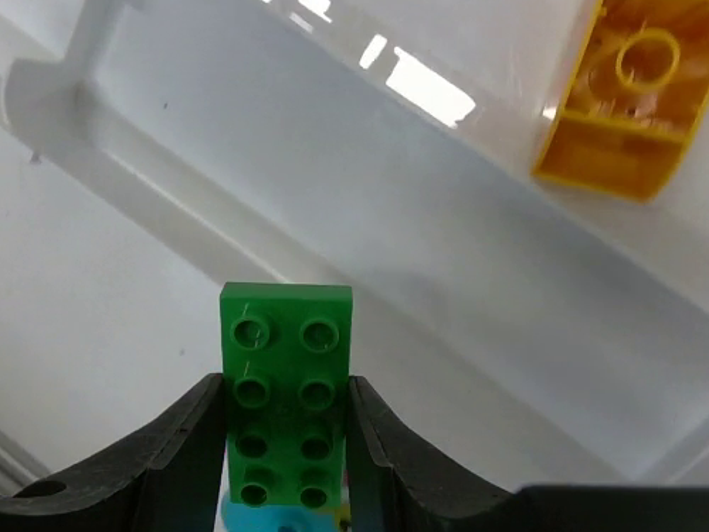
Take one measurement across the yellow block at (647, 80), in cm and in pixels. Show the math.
Physical size ~ 3.1 cm
Opposite edges: (580, 55), (707, 104)
Size in pixels = sqrt((707 - 580)**2 + (104 - 55)**2) = 136 px
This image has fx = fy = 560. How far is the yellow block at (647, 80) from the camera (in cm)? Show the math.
Depth = focal length * physical size / size in pixels = 560 * 3.1 / 136 = 12.8 cm
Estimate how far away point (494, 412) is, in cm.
20.9
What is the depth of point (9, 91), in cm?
19.4
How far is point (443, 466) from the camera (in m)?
0.086
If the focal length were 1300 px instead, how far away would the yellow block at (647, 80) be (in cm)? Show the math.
Depth = focal length * physical size / size in pixels = 1300 * 3.1 / 136 = 29.6 cm
